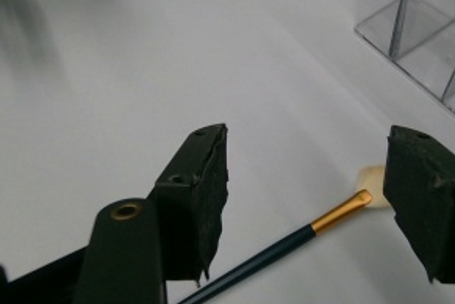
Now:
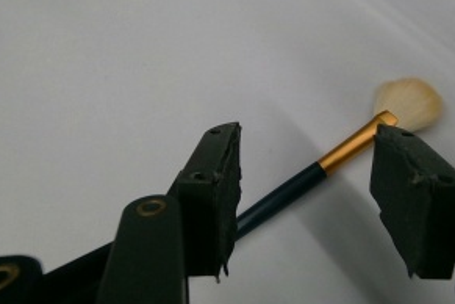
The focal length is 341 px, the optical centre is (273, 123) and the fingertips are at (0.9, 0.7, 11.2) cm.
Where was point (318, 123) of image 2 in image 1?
[308, 196]
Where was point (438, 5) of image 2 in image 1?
[411, 110]
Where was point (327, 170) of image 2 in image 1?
[317, 231]
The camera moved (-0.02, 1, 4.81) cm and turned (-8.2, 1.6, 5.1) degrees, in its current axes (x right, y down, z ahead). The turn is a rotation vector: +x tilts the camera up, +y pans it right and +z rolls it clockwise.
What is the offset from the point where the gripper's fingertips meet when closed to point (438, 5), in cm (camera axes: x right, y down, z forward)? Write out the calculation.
Match in image 1: (411, 110)
Lens distortion: small
With the camera's turn undone = (411, 110) rotated by (8.2, -1.6, -5.1) degrees = (399, 49)
Shift in y = 49 − 5 = 44 px
Pixels from centre = 49 − 123 = -74 px
Depth = (focal length × move down − pixels from centre × move ahead) ÷ shift = (341 × 1 − (-74) × 4.81) ÷ 44 = (341 − (-355.94)) ÷ 44 = 696.94 ÷ 44 = 15.8 cm
Right of the camera = (x − centre x) × depth ÷ focal length = (438 − 273) × 15.8 ÷ 341 = 7.6 cm
Down from the camera = (y − centre y) × depth ÷ focal length = (5 − 123) × 15.8 ÷ 341 = -5.5 cm
From the fingertips = (right, down, depth) − fingertips = (7.6, -5.5, 15.8) − (0.9, 0.7, 11.2) = (6.7, -6.2, 4.6) cm
Between the fingers? no
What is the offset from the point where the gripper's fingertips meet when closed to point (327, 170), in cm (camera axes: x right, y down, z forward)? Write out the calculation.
Match in image 1: (317, 231)
Lens distortion: small
With the camera's turn undone = (317, 231) rotated by (8.2, -1.6, -5.1) degrees = (313, 175)
Shift in x = 313 − 327 = -14 px
Pixels from centre = 313 − 273 = 40 px
Depth = (focal length × move right − pixels from centre × move ahead) ÷ shift = (341 × (-0.02) − 40 × 4.81) ÷ (-14) = (-6.82 − 192.4) ÷ (-14) = -199.22 ÷ (-14) = 14.2 cm
Right of the camera = (x − centre x) × depth ÷ focal length = (327 − 273) × 14.2 ÷ 341 = 2.2 cm
Down from the camera = (y − centre y) × depth ÷ focal length = (170 − 123) × 14.2 ÷ 341 = 2.0 cm
From the fingertips = (right, down, depth) − fingertips = (2.2, 2.0, 14.2) − (0.9, 0.7, 11.2) = (1.3, 1.3, 3.0) cm
Between the fingers? no
